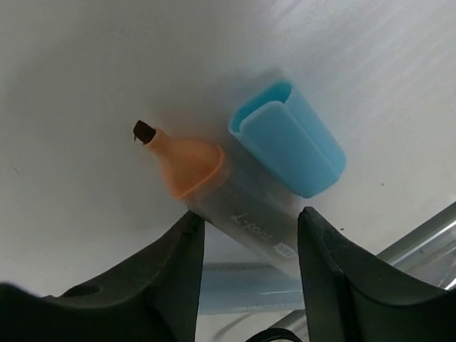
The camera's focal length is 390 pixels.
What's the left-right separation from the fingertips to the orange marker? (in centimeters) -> Roughly 0.9 cm to the left for the orange marker.
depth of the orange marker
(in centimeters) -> The orange marker sits about 13.1 cm away.
